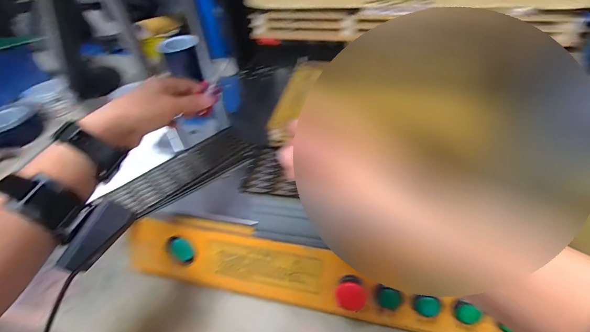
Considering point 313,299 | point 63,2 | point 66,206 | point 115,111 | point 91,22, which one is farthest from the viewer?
point 91,22

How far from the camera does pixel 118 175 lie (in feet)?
1.602

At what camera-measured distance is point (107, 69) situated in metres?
0.990

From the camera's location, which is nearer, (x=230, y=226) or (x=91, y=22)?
(x=230, y=226)

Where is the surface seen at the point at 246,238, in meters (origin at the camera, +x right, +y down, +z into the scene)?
(-0.062, 0.092, 0.383)

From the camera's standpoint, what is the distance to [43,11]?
85.2 cm

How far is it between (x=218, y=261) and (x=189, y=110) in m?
0.201

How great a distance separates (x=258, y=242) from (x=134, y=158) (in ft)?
0.923

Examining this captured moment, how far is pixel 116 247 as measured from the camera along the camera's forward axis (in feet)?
1.501

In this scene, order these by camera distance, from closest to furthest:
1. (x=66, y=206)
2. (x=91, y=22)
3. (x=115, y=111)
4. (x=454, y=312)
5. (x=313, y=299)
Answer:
(x=66, y=206) < (x=115, y=111) < (x=454, y=312) < (x=313, y=299) < (x=91, y=22)

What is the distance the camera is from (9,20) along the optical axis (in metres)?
1.260

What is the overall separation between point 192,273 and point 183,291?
27mm

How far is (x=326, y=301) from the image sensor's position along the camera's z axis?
0.383 meters

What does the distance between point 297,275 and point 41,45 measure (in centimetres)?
109.9

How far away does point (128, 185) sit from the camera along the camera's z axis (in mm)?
462

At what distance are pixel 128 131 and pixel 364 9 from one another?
0.865 feet

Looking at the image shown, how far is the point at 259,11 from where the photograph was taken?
313 mm

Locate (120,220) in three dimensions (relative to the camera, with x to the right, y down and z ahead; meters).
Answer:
(-0.164, 0.051, 0.281)

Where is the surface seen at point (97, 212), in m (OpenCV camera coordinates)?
(-0.182, 0.043, 0.276)

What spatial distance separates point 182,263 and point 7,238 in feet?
0.725

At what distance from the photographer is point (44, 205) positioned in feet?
0.816

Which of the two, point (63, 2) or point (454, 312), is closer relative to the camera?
point (454, 312)
